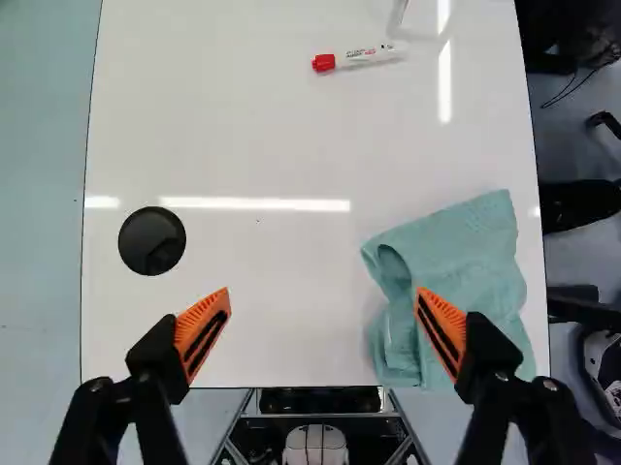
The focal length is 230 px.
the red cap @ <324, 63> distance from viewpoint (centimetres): 30
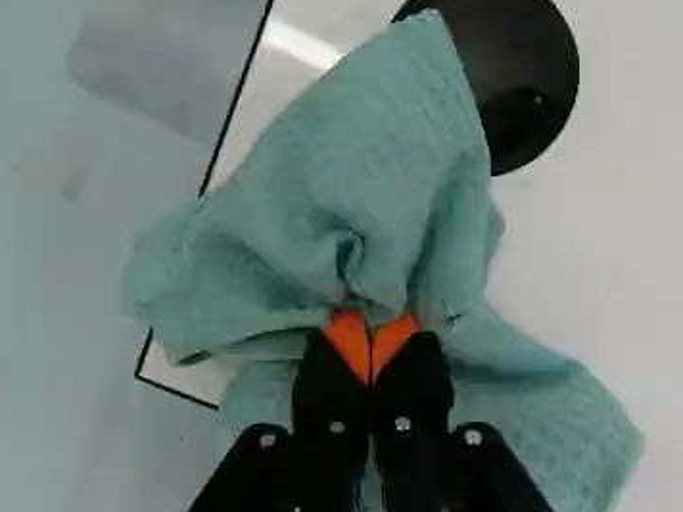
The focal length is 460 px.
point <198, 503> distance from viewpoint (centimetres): 11
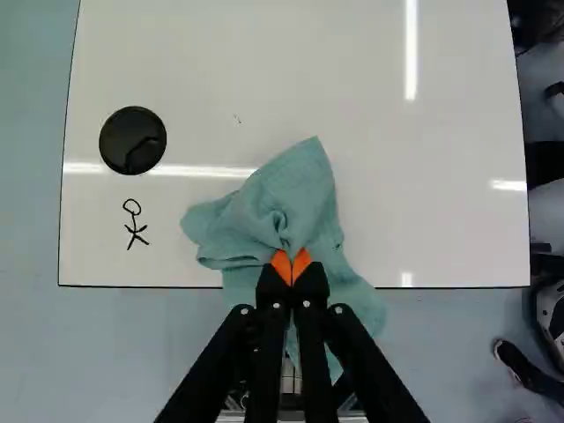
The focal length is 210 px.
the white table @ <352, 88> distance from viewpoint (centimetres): 27
